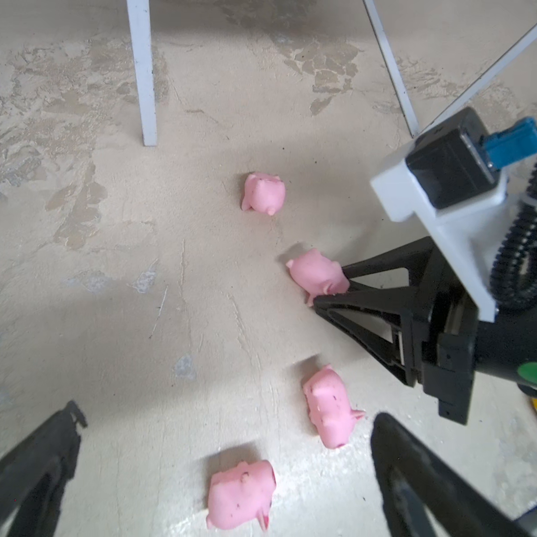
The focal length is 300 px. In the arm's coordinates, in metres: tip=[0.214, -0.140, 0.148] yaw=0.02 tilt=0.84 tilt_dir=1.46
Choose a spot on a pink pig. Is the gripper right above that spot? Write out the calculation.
Pink pig: pixel (243, 487)
Spot straight below the gripper: (194, 403)
Gap right in the image ≈ 0.030 m
Gap up in the image ≈ -0.044 m
Image right, in the arm's axes = (cos(yaw), sin(yaw)) = (cos(0.02), sin(0.02)) = (1.000, 0.020)
Image up, in the arm's axes = (-sin(yaw), cos(yaw)) = (-0.020, 1.000)
Move = gap right × image right + gap up × image up = 0.030 × (1.000, 0.020) + (-0.044) × (-0.020, 1.000) = (0.031, -0.043) m
Goal = tip + move = (0.214, -0.140) + (0.031, -0.043) = (0.245, -0.183) m
Length of the move = √(0.031² + (-0.043)²) = 0.053 m
Lined up (within 0.02 m)? 0.053 ≥ 0.02, so no
